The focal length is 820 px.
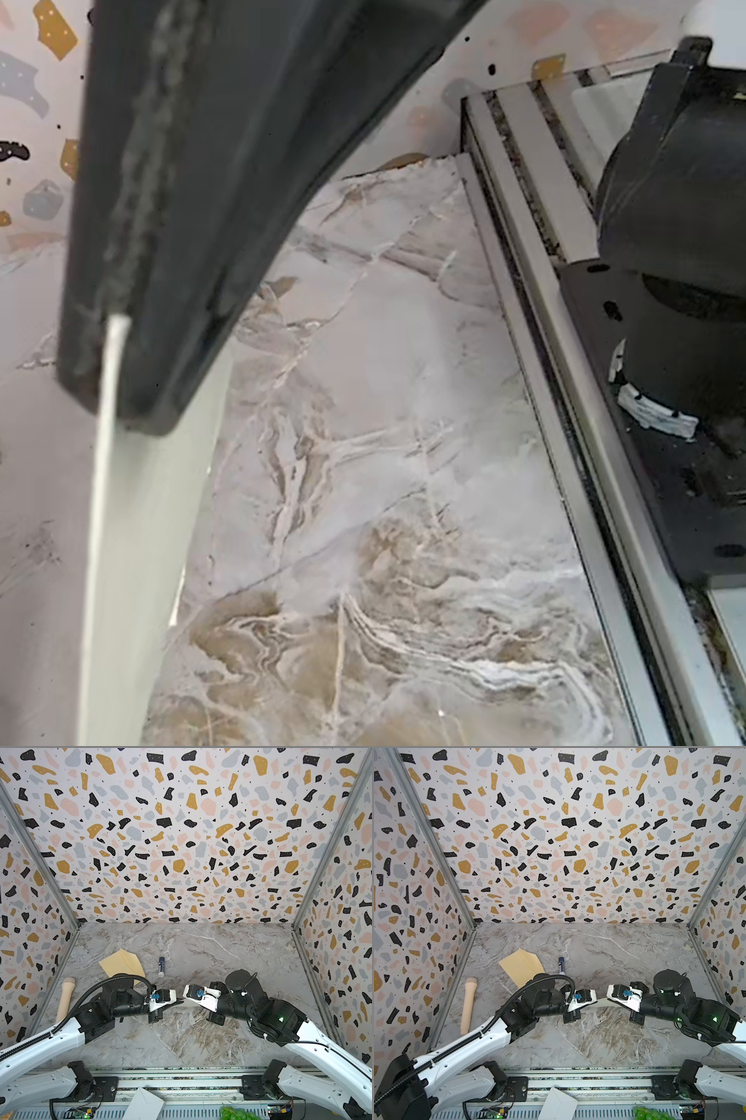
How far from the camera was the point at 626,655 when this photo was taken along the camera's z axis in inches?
14.76

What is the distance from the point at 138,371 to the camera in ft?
0.234

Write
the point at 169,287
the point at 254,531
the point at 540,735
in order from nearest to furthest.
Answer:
the point at 169,287, the point at 540,735, the point at 254,531

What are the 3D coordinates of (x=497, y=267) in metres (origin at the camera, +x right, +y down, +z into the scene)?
(0.064, -0.057, 0.558)

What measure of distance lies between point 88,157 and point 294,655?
328mm

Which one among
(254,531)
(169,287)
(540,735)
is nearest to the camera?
(169,287)

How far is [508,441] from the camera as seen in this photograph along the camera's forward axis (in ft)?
1.493

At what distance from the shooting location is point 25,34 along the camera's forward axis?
1.984 ft

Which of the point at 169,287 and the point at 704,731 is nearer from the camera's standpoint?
the point at 169,287

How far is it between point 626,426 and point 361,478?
11.9 cm

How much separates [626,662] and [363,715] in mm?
104

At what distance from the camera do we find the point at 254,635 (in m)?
0.375

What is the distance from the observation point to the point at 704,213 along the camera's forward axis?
0.357 m

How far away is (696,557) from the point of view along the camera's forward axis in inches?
15.46

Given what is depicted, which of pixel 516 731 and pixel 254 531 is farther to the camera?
pixel 254 531

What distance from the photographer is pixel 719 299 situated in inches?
15.55

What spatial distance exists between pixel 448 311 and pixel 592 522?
0.512 ft

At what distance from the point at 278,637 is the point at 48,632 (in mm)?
115

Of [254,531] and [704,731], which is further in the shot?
[254,531]

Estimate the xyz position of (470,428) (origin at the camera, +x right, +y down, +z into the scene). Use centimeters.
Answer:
(4.3, 2.9, 46.3)

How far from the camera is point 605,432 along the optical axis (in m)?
0.447

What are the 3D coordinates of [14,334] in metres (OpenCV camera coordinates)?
(-0.253, -0.028, 0.547)

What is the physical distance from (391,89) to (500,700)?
11.66 inches
